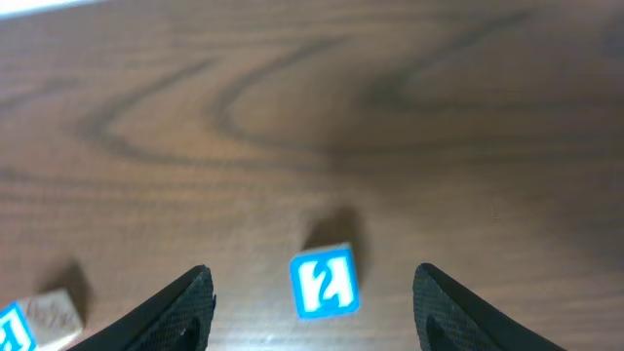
With the blue-faced cube at (324, 278) as the reference, is the block at (40, 320) to its left or right in the image? left
Looking at this image, is the blue-faced cube at (324, 278) too wide for a gripper whose fingers open to 5 centimetres? Answer yes or no. No
